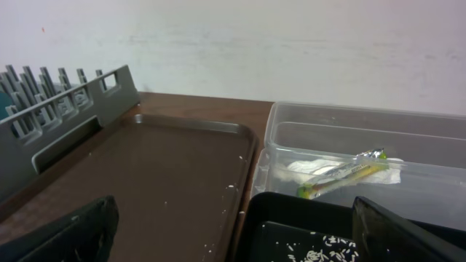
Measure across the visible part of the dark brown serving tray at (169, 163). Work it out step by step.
True size ≈ 30.9 cm
Edges: (37, 179), (241, 198)
Apparent size = sqrt((241 - 37)^2 + (198 - 179)^2) = 205 px
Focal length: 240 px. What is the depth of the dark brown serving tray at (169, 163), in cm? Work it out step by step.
Distance from the camera = focal length * true size / apparent size = 240 * 30.9 / 205 = 36.2 cm
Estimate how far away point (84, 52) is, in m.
0.67
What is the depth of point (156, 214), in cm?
30.1
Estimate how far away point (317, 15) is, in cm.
49.7
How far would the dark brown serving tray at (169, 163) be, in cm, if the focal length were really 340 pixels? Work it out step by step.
Distance from the camera = focal length * true size / apparent size = 340 * 30.9 / 205 = 51.2 cm
